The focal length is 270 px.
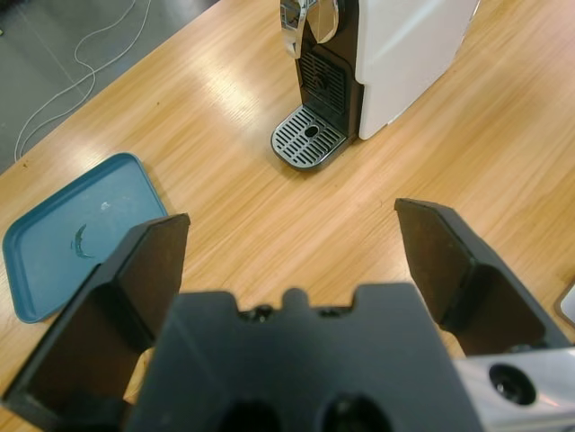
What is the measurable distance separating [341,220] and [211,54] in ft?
1.226

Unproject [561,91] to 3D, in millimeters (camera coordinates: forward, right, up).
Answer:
(339, 356, 188)

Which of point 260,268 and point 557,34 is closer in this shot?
point 260,268

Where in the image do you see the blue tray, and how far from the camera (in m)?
[63, 238], 0.381 m

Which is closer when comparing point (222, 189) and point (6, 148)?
point (222, 189)

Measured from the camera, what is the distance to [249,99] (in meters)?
0.412

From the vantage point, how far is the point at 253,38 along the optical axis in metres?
0.451

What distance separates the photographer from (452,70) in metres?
0.374

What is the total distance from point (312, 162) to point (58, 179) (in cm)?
40.6

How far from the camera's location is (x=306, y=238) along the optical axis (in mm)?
329

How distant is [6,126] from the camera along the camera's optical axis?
1.652 metres

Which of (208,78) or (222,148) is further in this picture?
(208,78)

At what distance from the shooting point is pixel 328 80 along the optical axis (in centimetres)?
28.1

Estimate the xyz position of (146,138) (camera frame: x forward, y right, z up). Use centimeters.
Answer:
(41.8, -23.0, 14.9)

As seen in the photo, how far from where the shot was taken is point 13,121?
5.429 ft

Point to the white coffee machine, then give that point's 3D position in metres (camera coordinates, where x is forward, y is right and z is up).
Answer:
(409, 46), at (0.259, 0.113, 0.183)

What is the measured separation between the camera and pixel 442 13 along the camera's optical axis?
25.7 cm

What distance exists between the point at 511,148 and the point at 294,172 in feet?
0.891

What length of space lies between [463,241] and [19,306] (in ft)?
1.668
